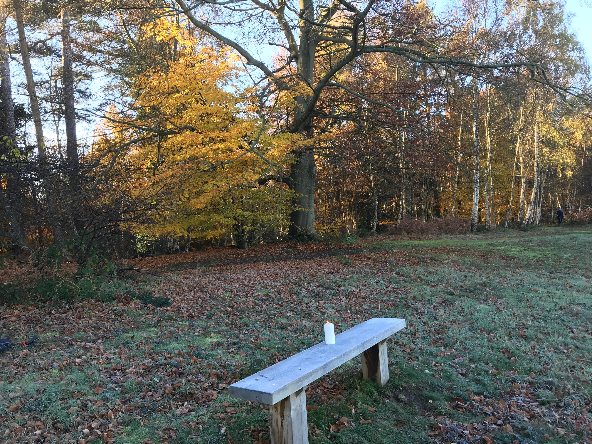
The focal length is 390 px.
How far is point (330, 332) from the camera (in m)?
3.375
